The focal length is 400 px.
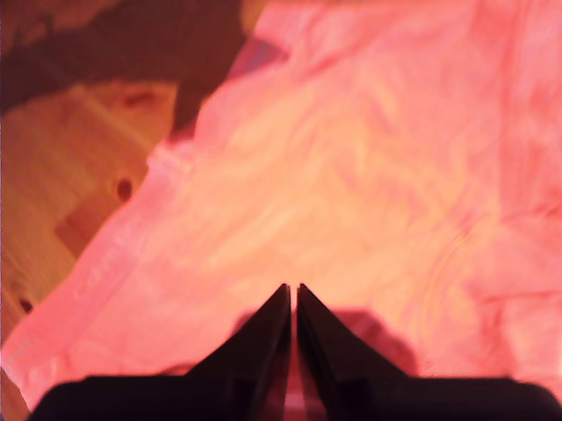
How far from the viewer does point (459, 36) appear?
0.281 metres

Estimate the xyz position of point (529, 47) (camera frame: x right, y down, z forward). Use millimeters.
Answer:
(160, -107, 263)

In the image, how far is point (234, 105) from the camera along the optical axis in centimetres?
29.8

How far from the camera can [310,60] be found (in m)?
0.303

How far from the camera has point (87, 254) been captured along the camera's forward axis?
268 millimetres

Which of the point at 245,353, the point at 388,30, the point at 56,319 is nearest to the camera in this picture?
the point at 245,353

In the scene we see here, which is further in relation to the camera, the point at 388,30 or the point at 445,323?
the point at 388,30

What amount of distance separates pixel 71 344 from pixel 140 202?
97 millimetres

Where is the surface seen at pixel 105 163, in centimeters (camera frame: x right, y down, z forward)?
(-13.7, -3.6, 30.5)

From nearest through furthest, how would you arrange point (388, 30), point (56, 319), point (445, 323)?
point (445, 323) → point (56, 319) → point (388, 30)

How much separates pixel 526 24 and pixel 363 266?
0.206 metres

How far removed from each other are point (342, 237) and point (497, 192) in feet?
0.296

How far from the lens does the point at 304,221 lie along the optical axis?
241mm

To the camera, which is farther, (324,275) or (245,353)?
(324,275)

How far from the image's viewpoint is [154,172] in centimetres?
28.4

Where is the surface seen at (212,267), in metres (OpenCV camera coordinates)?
(-0.045, 0.035, 0.240)

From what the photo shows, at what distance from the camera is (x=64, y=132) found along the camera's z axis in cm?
33.0

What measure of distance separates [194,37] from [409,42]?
0.179 m

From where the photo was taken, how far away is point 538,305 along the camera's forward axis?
189 millimetres

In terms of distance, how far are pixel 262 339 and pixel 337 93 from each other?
0.225 metres

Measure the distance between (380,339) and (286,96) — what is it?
0.180 m

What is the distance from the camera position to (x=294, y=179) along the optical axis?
10.12 inches

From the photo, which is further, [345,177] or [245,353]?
[345,177]
